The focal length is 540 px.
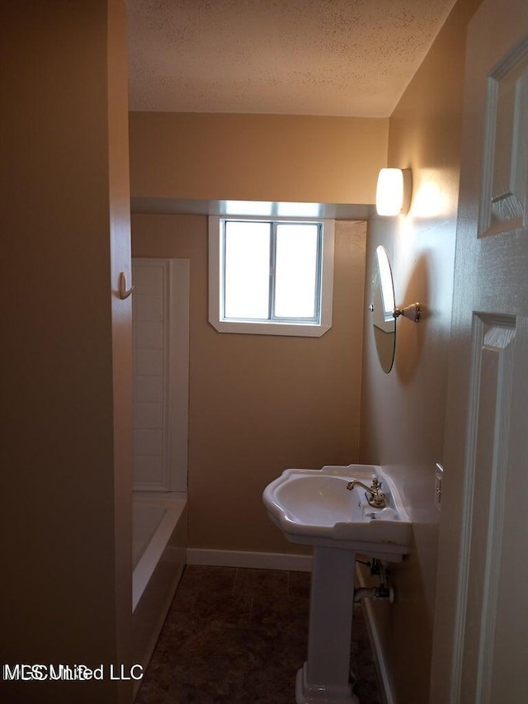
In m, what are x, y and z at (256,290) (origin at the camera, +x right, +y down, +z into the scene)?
(-0.05, -0.38, 3.33)

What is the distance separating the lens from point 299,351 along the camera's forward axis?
316cm

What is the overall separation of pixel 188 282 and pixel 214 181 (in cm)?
67

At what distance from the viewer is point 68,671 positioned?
5.87 feet

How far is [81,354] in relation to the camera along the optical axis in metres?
1.69

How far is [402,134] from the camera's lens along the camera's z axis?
228 centimetres

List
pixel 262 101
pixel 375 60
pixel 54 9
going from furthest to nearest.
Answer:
1. pixel 262 101
2. pixel 375 60
3. pixel 54 9

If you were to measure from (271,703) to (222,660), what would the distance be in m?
0.33

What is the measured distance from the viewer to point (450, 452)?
96 cm

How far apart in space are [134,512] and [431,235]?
235 cm

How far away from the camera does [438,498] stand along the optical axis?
4.97 ft

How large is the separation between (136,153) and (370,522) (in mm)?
2010

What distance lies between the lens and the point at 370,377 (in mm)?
2857

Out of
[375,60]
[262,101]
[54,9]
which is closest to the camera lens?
[54,9]

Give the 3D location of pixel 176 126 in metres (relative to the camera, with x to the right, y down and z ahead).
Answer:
(-0.43, -1.10, 2.64)

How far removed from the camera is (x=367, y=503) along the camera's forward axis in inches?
84.7

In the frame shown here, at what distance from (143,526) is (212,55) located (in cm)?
247

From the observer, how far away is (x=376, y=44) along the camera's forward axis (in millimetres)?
1911

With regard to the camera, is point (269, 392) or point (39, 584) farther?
point (269, 392)

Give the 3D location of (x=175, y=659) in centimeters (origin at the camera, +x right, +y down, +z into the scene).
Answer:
(-39, 137, 240)

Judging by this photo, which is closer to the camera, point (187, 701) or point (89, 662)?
point (89, 662)

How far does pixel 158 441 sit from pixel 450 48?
2.48 metres
